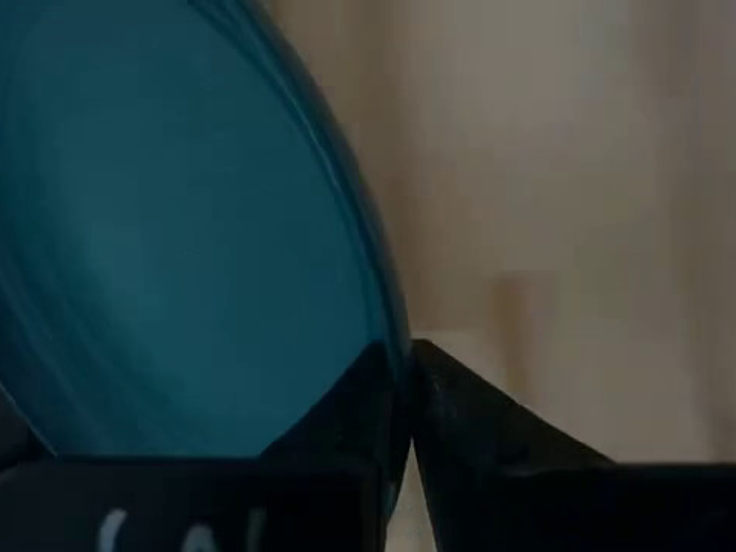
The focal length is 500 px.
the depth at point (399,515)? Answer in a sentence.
The range from the camera to point (399,515) is 281 millimetres.
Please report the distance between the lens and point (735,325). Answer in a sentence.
The distance between the lens and point (735,325) is 196 millimetres.
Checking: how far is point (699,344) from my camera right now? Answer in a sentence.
The distance from the camera to point (699,344) is 202 millimetres.
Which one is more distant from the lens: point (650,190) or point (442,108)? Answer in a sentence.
Between point (650,190) and point (442,108), the one lying at greater depth is point (442,108).
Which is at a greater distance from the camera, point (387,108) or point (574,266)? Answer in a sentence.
Comparing point (387,108) with point (574,266), the object at greater depth is point (387,108).
